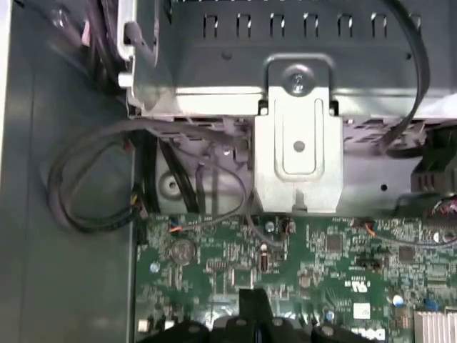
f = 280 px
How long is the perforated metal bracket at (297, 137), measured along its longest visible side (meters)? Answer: It's about 0.082 m long.
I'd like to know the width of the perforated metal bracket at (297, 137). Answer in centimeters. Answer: Roughly 4.8 cm.
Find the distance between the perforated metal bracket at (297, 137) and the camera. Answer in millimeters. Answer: About 153 mm.
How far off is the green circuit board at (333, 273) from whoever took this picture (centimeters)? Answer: The green circuit board at (333, 273) sits about 22.7 cm away.
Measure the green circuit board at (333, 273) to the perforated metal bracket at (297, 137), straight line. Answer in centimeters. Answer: Close to 13.3 cm.
